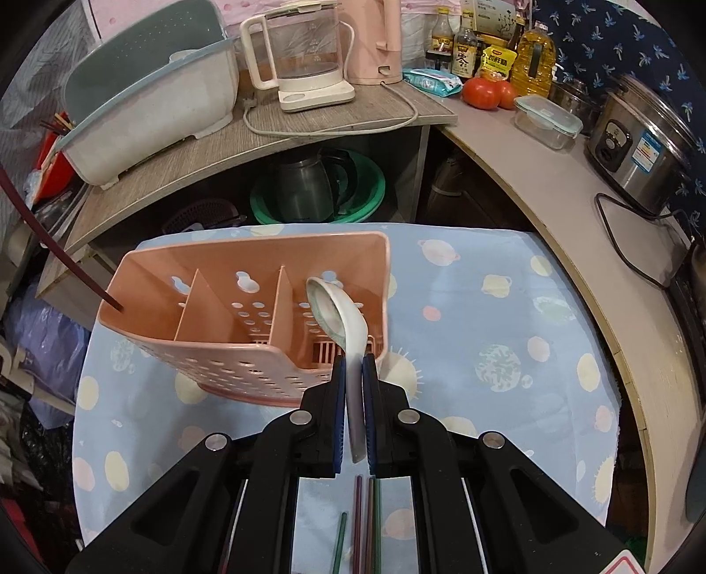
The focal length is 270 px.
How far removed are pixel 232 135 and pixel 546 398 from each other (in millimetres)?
588

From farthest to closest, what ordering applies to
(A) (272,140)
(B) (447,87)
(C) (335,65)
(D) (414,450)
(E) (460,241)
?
1. (B) (447,87)
2. (C) (335,65)
3. (A) (272,140)
4. (E) (460,241)
5. (D) (414,450)

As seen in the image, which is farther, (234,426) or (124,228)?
(124,228)

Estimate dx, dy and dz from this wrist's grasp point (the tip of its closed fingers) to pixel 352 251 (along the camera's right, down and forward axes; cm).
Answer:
(-0.3, -6.1, 1.9)

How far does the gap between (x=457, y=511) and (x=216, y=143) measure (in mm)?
524

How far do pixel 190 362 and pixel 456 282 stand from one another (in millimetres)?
269

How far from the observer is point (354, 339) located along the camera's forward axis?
0.389 feet

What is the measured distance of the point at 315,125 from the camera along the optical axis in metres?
0.372

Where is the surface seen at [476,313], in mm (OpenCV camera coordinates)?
(129, 17, 273)

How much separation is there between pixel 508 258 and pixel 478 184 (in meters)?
0.332

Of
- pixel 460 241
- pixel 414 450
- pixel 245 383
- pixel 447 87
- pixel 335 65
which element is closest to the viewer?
pixel 414 450

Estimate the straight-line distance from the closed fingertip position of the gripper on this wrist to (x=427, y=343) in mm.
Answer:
147

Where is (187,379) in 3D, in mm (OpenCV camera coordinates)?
(-180, 88, 245)

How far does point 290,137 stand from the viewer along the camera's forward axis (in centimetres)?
35.6

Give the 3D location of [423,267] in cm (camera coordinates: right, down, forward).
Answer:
(7.8, -3.4, 30.5)

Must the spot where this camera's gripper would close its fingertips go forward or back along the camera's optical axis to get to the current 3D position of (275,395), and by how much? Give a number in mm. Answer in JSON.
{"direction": "forward", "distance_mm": 82}

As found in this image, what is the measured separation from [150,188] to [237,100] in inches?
10.57

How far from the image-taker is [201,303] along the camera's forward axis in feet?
0.572

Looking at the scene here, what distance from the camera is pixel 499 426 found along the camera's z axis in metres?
0.211

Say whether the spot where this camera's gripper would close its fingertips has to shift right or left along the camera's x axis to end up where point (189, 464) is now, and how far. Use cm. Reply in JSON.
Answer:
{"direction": "left", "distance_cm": 4.3}

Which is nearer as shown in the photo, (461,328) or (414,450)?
(414,450)

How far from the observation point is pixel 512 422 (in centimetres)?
21.1

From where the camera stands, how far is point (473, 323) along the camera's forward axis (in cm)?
26.7

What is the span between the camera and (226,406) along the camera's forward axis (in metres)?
0.233

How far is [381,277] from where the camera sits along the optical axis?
0.154m

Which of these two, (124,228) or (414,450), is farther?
(124,228)

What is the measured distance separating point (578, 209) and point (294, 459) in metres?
0.477
